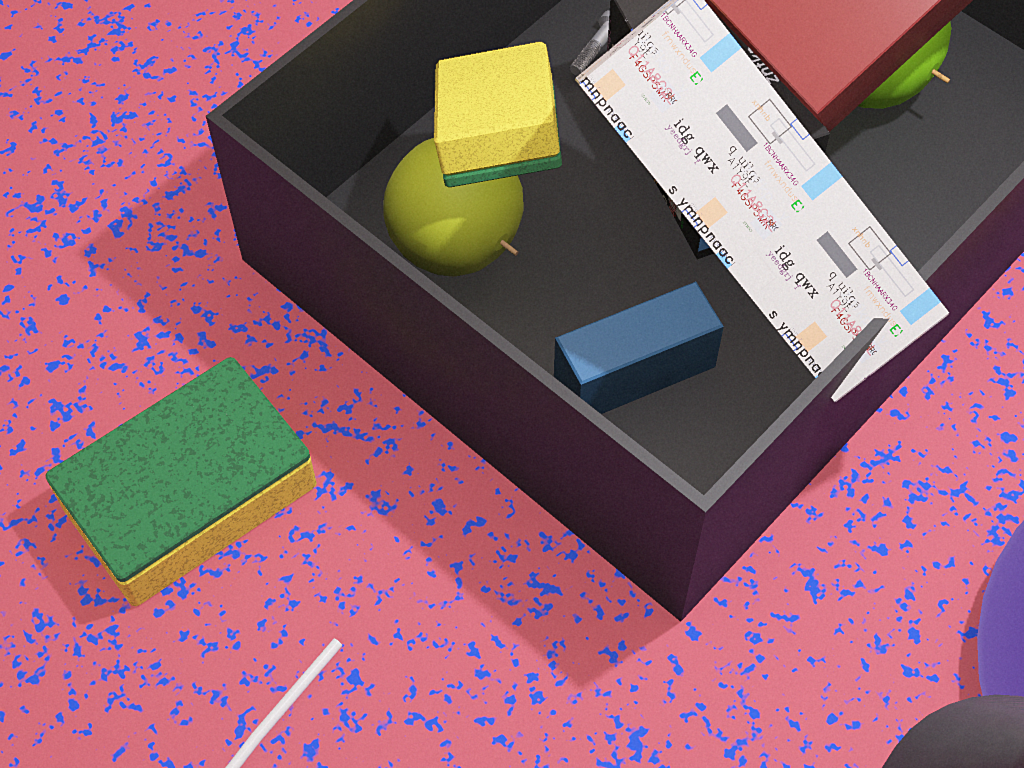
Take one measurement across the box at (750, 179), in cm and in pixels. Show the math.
Actual size ≈ 17.9 cm
Edges: (632, 31), (892, 356)
Size in pixels = √((892 − 632)² + (356 − 31)²) = 416 px
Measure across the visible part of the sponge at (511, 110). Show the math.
Actual size ≈ 5.8 cm
Edges: (434, 125), (555, 103)
Size in pixels = √((555 − 434)² + (125 − 103)²) = 123 px
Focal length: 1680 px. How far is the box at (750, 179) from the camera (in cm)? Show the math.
Depth = focal length × actual size ÷ size in pixels = 1680 × 17.9 ÷ 416 = 72.3 cm
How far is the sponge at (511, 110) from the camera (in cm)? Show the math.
Depth = focal length × actual size ÷ size in pixels = 1680 × 5.8 ÷ 123 = 79.2 cm
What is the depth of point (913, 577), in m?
0.794
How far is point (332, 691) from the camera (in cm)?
76.7
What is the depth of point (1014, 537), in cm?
77.8
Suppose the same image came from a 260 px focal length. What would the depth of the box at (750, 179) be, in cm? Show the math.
Depth = focal length × actual size ÷ size in pixels = 260 × 17.9 ÷ 416 = 11.2 cm
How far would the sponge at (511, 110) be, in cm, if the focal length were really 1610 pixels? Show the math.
Depth = focal length × actual size ÷ size in pixels = 1610 × 5.8 ÷ 123 = 75.9 cm
